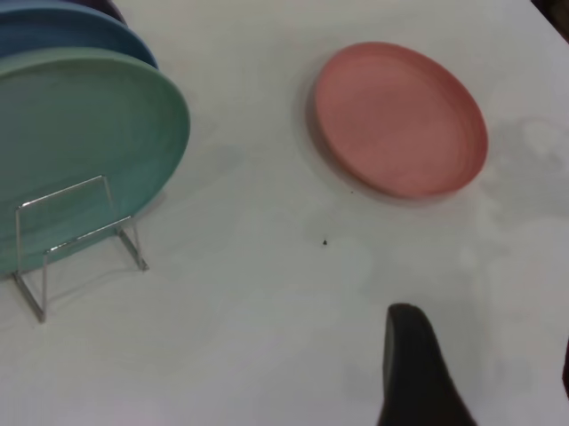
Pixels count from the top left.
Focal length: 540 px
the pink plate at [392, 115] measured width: 7.9 in
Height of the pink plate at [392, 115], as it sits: 0.7 in
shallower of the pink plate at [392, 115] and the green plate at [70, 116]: The green plate
